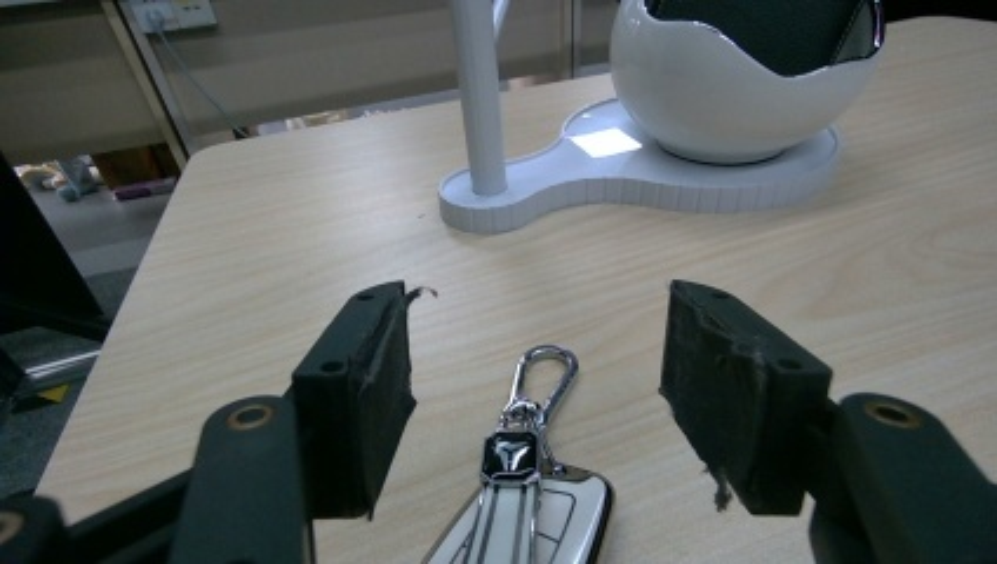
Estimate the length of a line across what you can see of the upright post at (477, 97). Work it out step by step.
Actual size ≈ 1.9 cm
Endpoints: (461, 98), (498, 96)
Size in pixels = √((498 − 461)² + (98 − 96)²) = 37 px
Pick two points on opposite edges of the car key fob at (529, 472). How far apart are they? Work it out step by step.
Actual size ≈ 3.6 cm
Endpoints: (484, 451), (609, 510)
Size in pixels = √((609 − 484)² + (510 − 451)²) = 138 px
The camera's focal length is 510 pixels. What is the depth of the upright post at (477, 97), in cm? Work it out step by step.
Distance = focal length × actual size / size in pixels = 510 × 1.9 / 37 = 26.2 cm
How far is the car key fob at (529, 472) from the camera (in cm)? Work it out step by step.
Distance = focal length × actual size / size in pixels = 510 × 3.6 / 138 = 13.3 cm
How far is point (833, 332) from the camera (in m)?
0.198
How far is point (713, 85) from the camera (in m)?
0.244
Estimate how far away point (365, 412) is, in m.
0.074
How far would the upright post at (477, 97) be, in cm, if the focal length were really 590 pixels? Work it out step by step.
Distance = focal length × actual size / size in pixels = 590 × 1.9 / 37 = 30.3 cm
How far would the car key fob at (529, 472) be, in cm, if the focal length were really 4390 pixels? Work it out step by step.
Distance = focal length × actual size / size in pixels = 4390 × 3.6 / 138 = 114.5 cm
